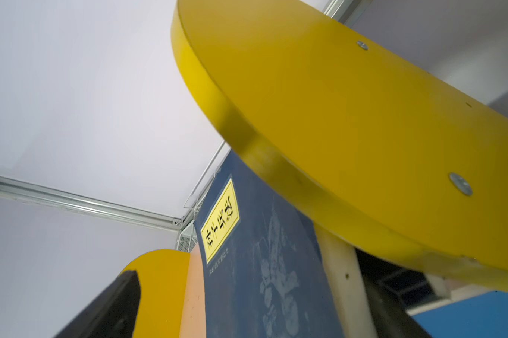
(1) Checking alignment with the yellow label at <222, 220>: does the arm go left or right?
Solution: Left, no doubt.
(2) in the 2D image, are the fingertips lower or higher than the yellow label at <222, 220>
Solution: In the 2D image, the fingertips appear lower than the yellow label at <222, 220>.
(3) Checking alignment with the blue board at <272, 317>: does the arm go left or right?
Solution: Right, no doubt.
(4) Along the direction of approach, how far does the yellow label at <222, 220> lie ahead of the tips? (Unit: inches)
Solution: Roughly 2.9 inches ahead of the tips.
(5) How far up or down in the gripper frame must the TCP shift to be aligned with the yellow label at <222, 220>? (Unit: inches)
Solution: Shift 1.6 inches down.
